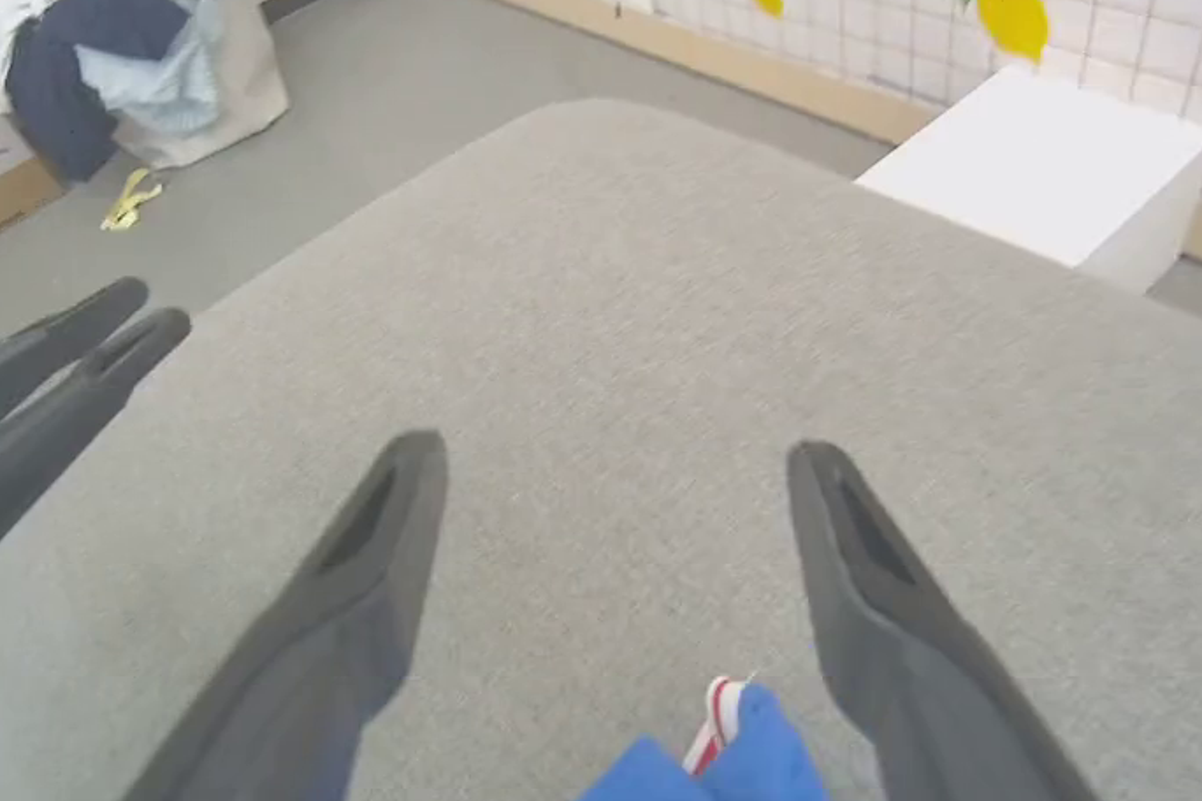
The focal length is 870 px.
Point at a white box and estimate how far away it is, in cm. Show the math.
Pixel: (1055, 167)
Endpoints: (930, 123), (1190, 216)
Span in pixels = √((1190 − 930)² + (216 − 123)²) = 276 px
Real span ≈ 24.6 cm
Distance from the camera = focal length × real span / span in pixels = 870 × 24.6 / 276 = 77.5 cm
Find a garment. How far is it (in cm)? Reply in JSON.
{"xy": [118, 18], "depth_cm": 133.1}
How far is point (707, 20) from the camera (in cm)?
123.8
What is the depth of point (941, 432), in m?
0.345
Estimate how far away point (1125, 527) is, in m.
0.301
